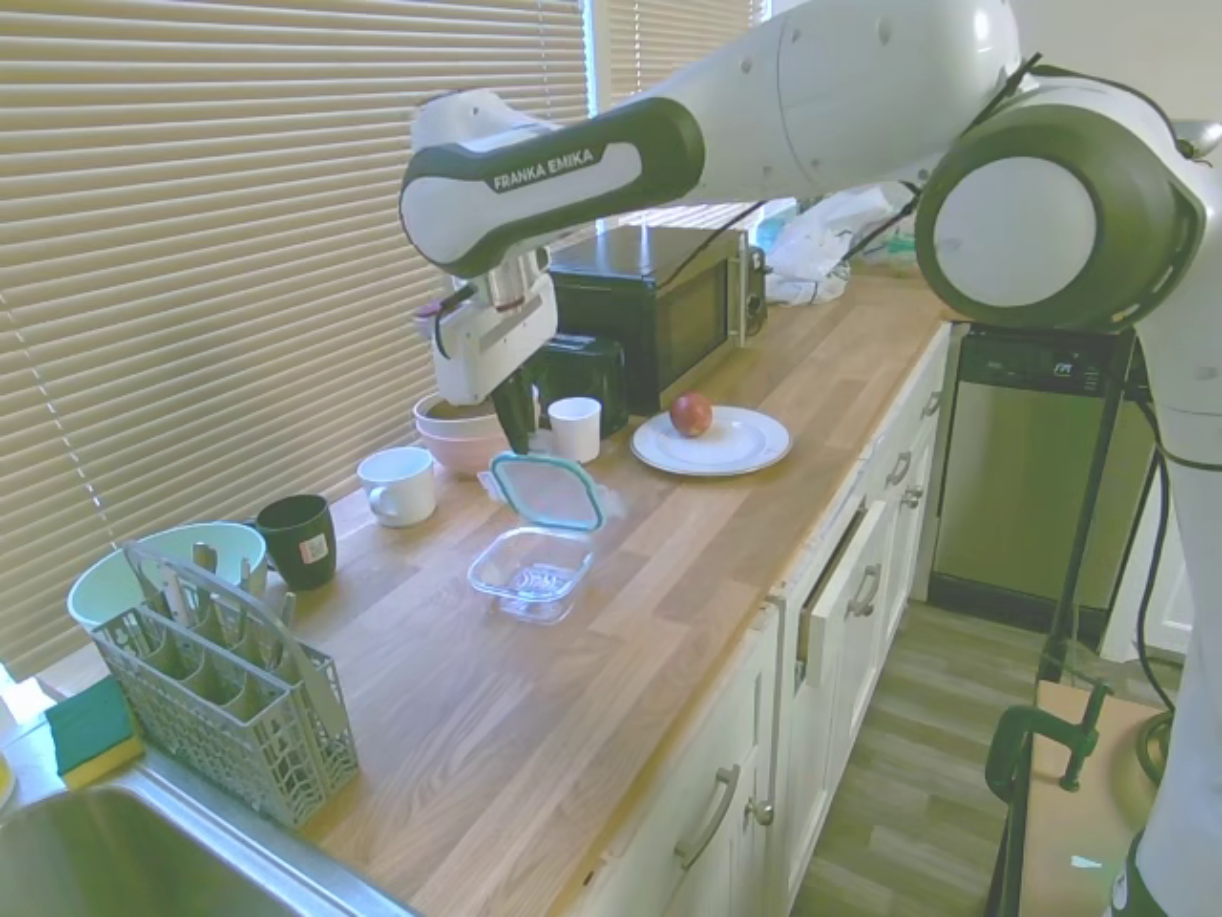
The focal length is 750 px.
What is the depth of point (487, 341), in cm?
71.6
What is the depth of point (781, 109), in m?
0.44
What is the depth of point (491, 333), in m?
0.72
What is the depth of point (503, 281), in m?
0.70
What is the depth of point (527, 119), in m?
0.63
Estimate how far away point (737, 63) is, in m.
0.45
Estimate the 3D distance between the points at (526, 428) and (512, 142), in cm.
30.7
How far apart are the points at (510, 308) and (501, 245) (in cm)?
17.8
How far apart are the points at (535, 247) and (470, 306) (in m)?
0.12
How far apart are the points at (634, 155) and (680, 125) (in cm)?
3.4
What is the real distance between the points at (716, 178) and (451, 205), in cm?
19.5
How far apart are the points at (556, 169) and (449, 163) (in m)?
0.09
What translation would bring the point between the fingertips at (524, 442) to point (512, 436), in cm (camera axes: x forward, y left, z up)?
-1.1, 1.1, 0.6
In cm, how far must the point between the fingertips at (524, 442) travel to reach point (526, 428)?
2.5
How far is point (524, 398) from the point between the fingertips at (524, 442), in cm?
5.4
